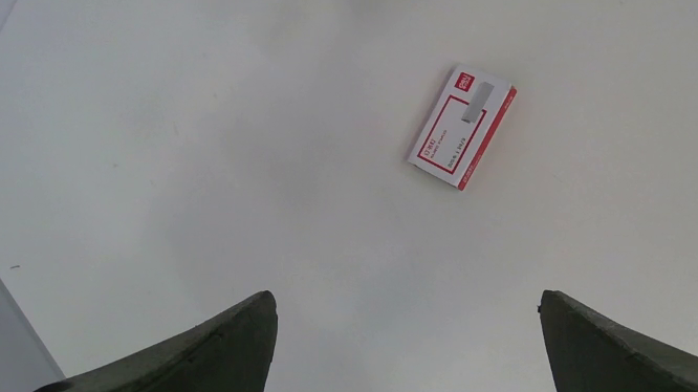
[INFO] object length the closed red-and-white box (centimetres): 6.9
